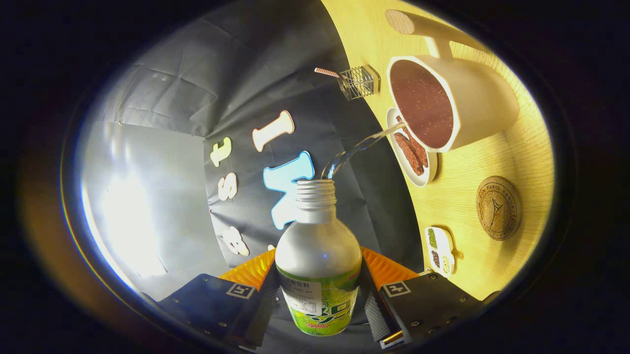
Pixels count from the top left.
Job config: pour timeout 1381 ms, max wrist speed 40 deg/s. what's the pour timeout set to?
The pour timeout is 1381 ms.

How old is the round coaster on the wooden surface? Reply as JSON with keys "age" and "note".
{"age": null, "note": "can't tell the coaster's age from a photo"}

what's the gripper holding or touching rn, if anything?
It's holding a silver-white bottle with a green label between its orange fingers.

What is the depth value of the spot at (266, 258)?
Roughly 10.9 cm from the viewpoint.

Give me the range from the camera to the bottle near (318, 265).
Maybe 8.4 cm.

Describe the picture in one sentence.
A fisheye view of a gripper at a metallic bottle with a green label, with a stream of liquid at its mouth, a white pot or pitcher with a reddish-brown interior, small dishes and a round coaster on light wood, and colorful letter shapes on a dark sheet.

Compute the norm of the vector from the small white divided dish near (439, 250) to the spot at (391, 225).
Roughly 32.5 cm in a straight line.

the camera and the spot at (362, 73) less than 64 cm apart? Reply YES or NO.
YES

